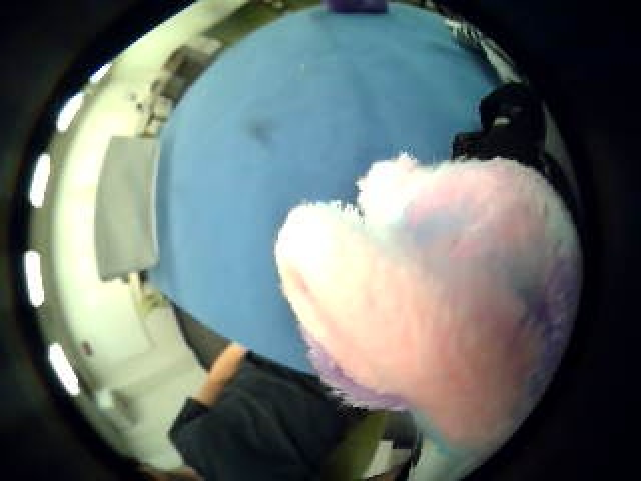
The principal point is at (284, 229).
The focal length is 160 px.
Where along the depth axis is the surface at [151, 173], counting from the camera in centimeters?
about 28.0 centimetres
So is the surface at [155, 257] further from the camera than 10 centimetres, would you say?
yep
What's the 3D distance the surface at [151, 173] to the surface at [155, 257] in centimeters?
about 19.8 centimetres
